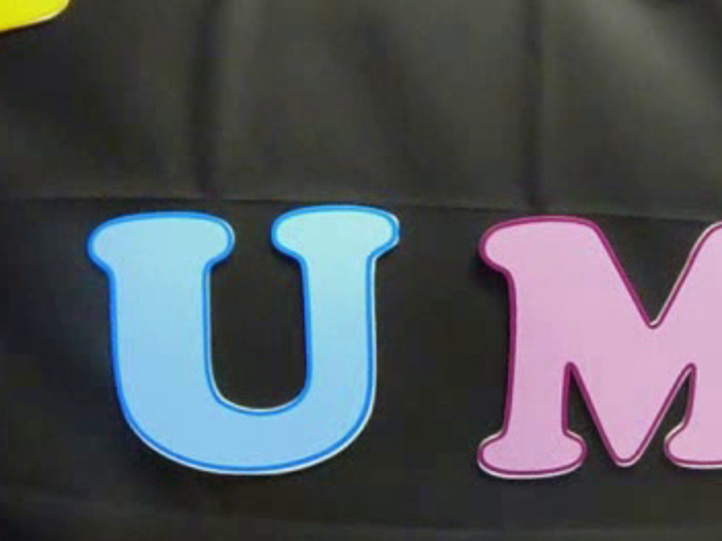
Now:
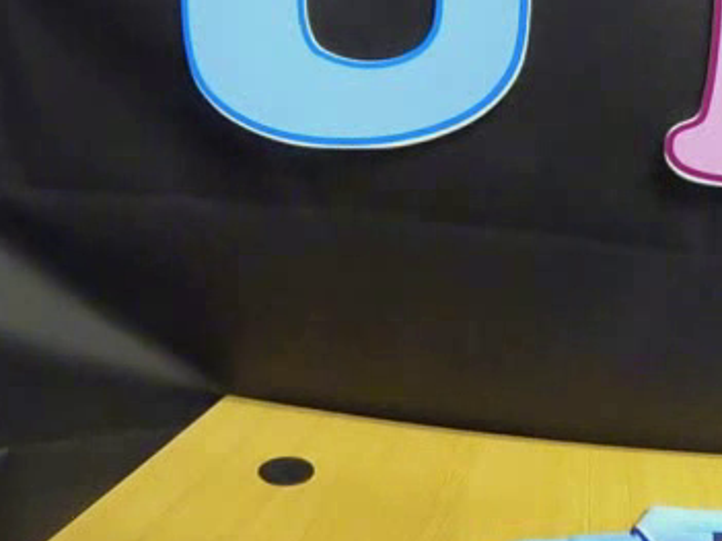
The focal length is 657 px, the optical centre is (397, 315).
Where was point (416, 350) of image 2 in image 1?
out of view
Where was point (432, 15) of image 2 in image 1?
[305, 374]
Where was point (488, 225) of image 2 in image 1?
[351, 524]
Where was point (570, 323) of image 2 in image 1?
out of view
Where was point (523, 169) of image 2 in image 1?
[373, 483]
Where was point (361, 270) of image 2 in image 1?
out of view
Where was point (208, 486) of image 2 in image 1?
out of view
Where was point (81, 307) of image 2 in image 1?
out of view
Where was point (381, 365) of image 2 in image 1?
out of view
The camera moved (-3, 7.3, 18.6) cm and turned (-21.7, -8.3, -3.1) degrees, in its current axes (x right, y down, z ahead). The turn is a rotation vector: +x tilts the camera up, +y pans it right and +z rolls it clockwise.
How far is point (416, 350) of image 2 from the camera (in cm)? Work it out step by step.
Match in image 1: out of view, so can't triangulate
Depth ~ 64.3 cm
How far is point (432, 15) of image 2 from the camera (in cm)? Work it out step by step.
Match in image 1: (305, 374)
Lens distortion: too large to triangulate
Depth ~ 46.8 cm
